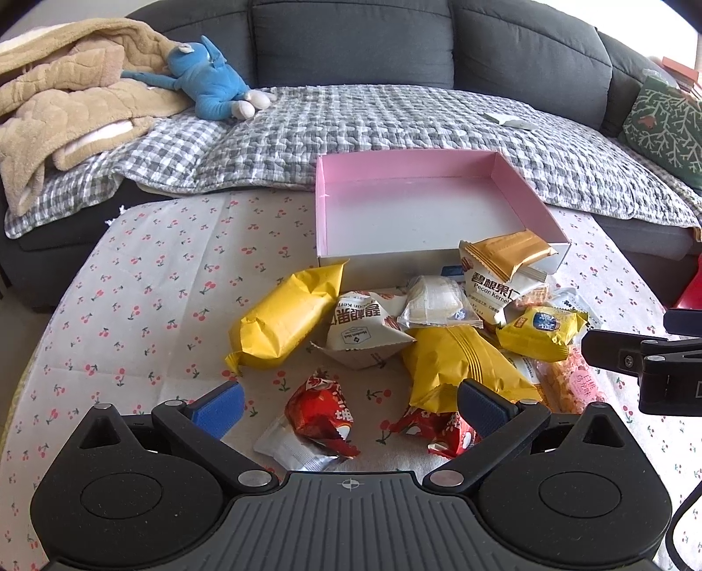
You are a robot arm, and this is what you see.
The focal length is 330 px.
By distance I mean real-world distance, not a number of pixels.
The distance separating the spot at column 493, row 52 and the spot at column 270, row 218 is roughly 841 millimeters.
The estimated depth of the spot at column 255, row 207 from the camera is 410 millimeters.
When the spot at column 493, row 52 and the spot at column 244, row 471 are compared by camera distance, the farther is the spot at column 493, row 52.
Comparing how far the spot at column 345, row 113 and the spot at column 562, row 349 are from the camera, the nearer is the spot at column 562, row 349.
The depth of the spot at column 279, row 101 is 643 millimeters.
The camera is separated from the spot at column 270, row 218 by 392 millimeters.
